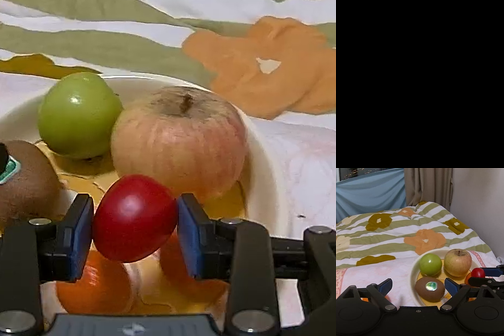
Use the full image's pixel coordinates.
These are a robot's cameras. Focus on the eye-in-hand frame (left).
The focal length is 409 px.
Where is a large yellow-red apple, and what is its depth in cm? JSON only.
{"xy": [179, 143], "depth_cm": 19.8}
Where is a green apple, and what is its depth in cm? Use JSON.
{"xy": [78, 116], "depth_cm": 24.6}
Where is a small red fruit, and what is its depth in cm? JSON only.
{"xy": [135, 217], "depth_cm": 13.1}
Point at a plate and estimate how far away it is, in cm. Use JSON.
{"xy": [263, 154], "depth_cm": 22.5}
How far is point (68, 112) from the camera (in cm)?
24.9
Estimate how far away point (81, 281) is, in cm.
17.7
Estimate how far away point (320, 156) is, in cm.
25.7
